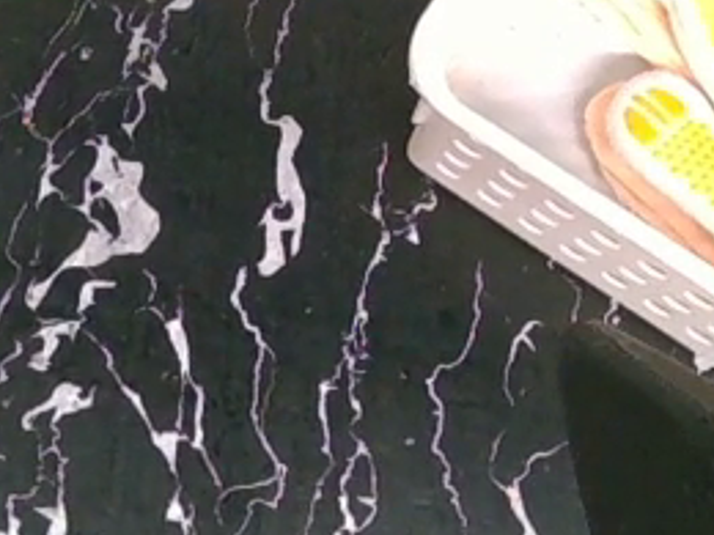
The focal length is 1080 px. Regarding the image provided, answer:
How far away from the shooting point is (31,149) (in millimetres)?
339

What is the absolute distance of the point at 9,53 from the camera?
13.48 inches

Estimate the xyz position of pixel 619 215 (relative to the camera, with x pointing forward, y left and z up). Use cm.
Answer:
(27.0, -6.4, 1.3)

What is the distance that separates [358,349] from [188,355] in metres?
0.05

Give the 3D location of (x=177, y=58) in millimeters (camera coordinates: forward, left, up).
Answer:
(349, 59, 69)

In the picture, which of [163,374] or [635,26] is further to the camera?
[635,26]

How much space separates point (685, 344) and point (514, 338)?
0.05m

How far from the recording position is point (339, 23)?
14.05 inches

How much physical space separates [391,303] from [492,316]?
3.3cm

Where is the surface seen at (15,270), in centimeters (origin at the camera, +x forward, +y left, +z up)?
(33.3, 10.8, -0.1)

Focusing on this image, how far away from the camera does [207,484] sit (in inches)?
13.01

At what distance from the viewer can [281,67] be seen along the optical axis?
1.156 ft

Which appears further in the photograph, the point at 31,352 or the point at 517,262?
the point at 517,262

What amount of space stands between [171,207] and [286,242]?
3.9 centimetres

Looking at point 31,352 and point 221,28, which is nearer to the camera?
point 31,352

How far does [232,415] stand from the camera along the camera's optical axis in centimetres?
33.4

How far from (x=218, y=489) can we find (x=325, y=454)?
0.04 m

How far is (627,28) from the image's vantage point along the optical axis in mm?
357

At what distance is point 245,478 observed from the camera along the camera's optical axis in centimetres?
33.2

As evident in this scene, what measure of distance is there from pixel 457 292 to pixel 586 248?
0.158 ft

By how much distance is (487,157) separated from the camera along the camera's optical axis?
296 millimetres
